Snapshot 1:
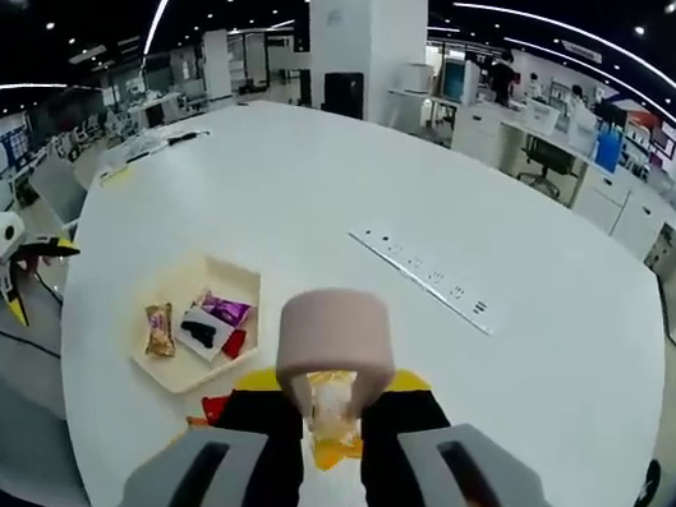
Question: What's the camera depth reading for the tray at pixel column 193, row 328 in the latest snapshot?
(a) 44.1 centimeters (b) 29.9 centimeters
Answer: (b)

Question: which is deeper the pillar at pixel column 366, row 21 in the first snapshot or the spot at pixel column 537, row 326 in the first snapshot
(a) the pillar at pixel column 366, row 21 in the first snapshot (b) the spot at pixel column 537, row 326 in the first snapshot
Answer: (a)

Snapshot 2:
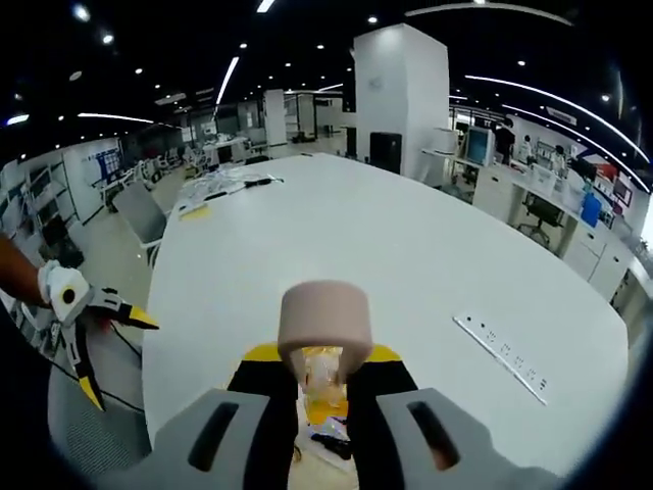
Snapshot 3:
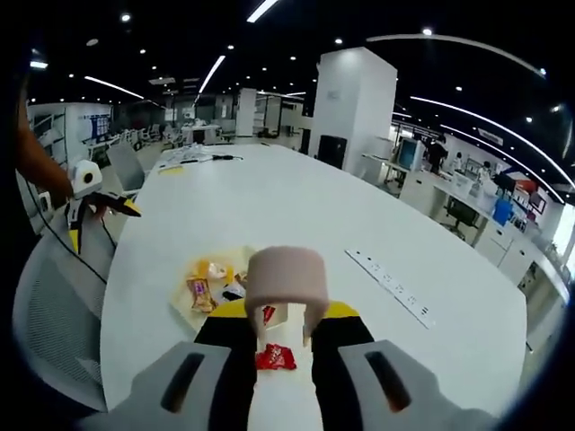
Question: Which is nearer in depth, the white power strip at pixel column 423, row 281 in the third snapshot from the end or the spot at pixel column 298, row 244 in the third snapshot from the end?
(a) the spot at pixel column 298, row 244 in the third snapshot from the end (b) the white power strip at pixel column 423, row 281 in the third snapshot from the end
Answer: (b)

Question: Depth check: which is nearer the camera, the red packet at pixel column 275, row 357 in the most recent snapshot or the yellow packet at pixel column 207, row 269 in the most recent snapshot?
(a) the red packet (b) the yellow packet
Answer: (a)

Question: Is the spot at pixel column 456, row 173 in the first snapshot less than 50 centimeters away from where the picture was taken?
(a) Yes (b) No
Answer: (b)

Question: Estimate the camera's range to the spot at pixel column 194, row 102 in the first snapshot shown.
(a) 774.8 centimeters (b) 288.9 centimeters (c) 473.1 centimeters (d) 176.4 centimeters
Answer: (c)

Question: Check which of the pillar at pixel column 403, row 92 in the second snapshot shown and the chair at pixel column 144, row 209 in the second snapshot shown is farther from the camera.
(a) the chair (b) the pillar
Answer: (b)

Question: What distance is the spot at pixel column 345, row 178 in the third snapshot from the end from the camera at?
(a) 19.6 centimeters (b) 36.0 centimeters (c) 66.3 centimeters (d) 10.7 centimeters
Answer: (c)

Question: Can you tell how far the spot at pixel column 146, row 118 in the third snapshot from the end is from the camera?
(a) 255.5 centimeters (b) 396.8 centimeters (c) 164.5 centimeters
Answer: (b)

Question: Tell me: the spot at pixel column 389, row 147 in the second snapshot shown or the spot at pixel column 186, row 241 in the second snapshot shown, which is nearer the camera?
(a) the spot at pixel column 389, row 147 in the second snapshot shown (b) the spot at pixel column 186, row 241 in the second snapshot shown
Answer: (b)

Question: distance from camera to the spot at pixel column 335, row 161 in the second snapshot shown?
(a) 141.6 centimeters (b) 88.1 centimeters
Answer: (a)

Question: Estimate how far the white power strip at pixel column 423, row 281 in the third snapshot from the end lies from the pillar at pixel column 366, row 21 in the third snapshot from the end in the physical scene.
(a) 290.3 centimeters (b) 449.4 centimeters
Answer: (a)

